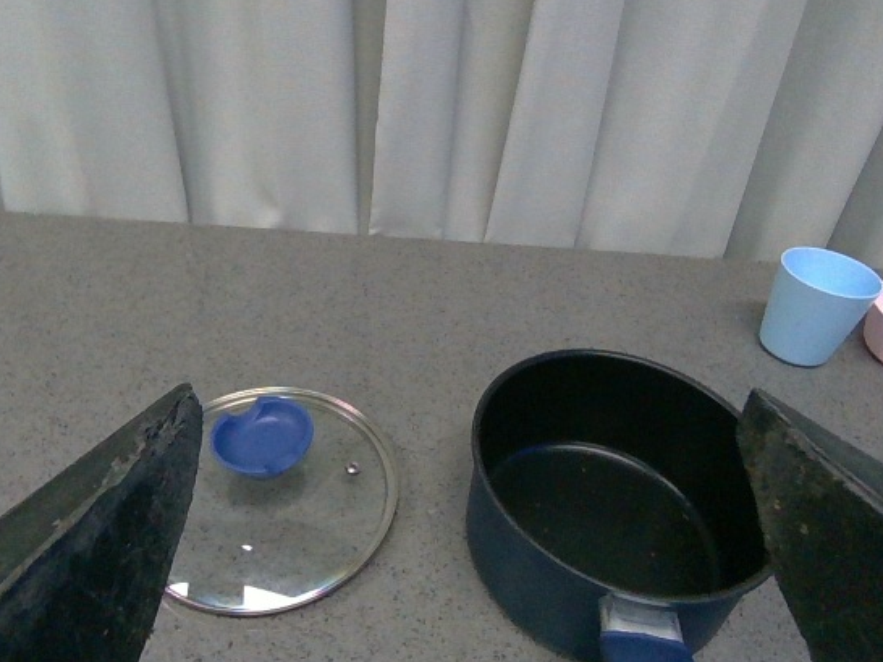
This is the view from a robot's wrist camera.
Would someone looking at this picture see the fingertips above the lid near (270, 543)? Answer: yes
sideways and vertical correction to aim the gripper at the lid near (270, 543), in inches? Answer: left: 3.6 inches; down: 10.1 inches
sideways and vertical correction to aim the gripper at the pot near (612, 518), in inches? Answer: right: 4.8 inches; down: 10.3 inches
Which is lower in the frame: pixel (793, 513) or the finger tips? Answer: pixel (793, 513)
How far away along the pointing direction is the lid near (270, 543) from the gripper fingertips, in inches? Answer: approximately 7.0 inches
